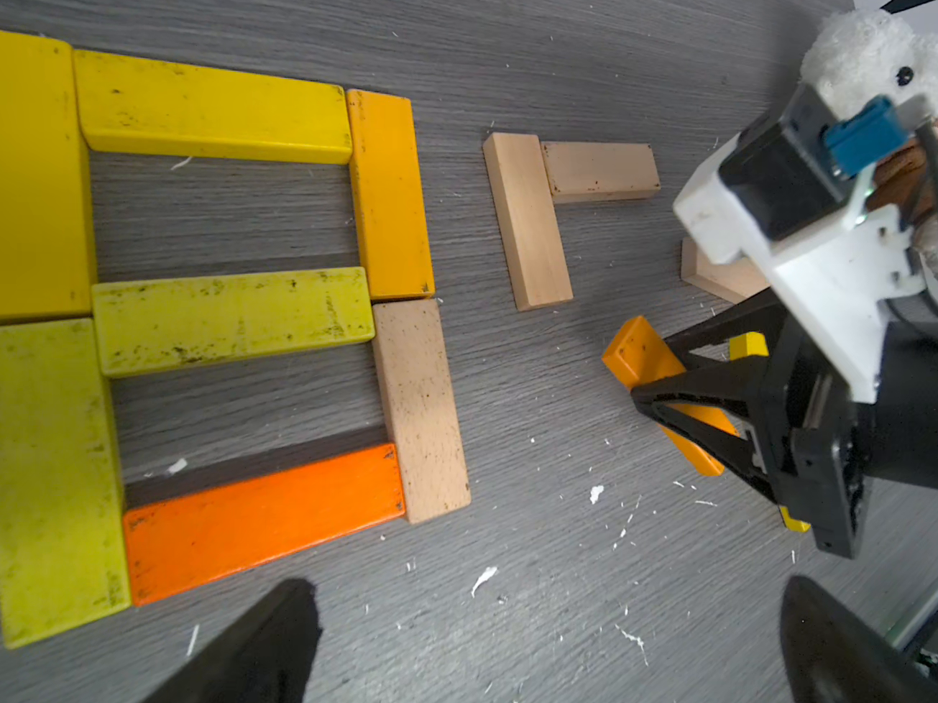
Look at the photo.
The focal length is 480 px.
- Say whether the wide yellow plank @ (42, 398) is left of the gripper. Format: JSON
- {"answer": true}
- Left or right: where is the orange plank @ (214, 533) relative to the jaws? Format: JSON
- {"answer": "left"}
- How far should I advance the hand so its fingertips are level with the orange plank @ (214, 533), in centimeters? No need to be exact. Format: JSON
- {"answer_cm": 6}
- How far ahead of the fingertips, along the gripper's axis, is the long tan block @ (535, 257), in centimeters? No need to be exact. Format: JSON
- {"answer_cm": 18}
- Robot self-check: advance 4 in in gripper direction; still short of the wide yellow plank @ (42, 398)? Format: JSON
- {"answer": false}
